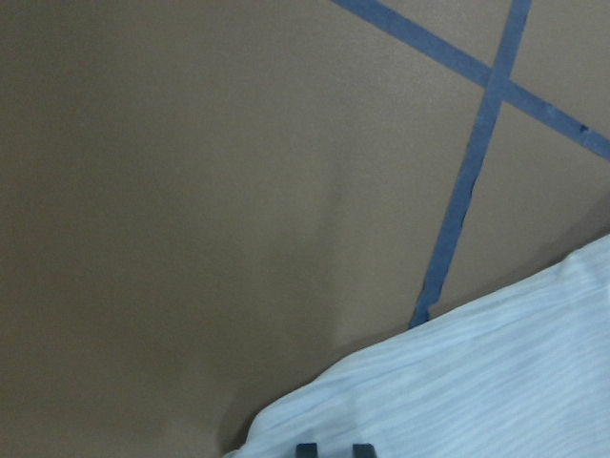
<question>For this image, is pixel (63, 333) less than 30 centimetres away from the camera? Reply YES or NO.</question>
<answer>YES</answer>
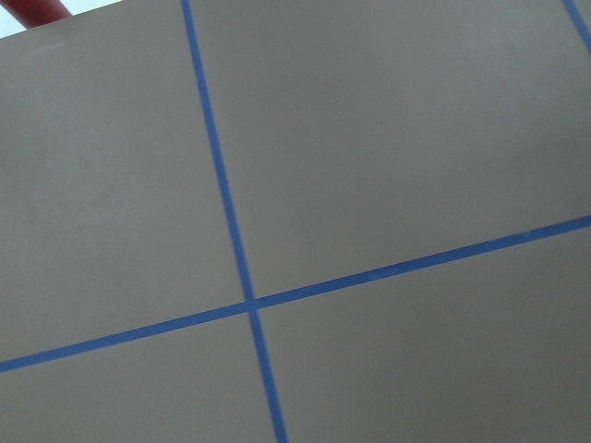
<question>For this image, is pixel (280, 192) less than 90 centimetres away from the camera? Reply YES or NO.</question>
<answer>YES</answer>
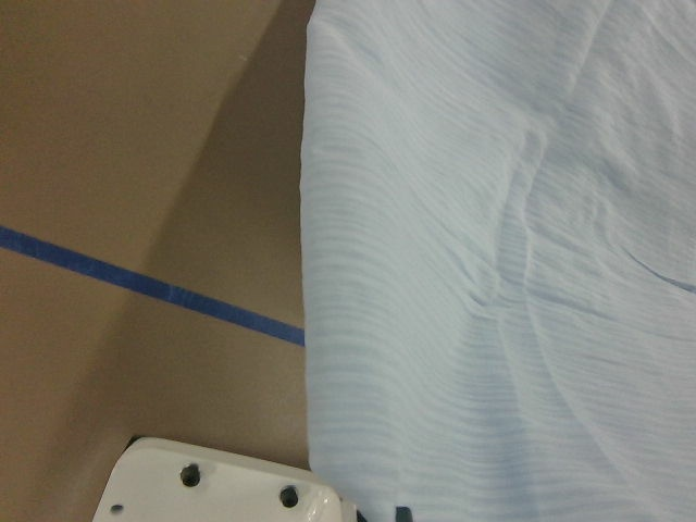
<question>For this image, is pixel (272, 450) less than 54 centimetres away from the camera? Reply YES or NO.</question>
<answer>YES</answer>
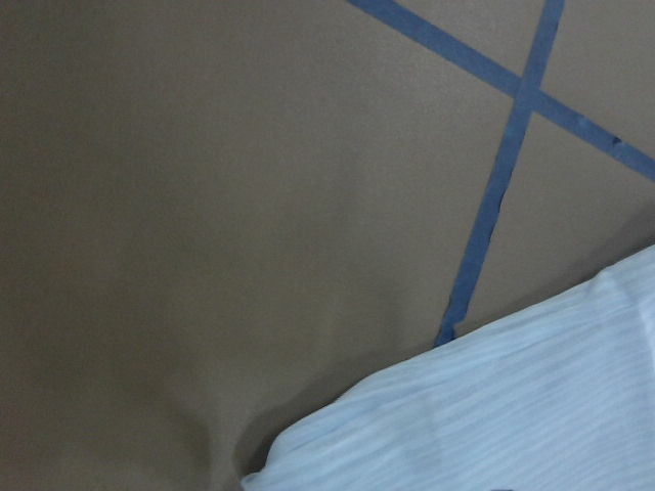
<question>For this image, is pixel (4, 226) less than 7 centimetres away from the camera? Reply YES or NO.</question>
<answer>NO</answer>
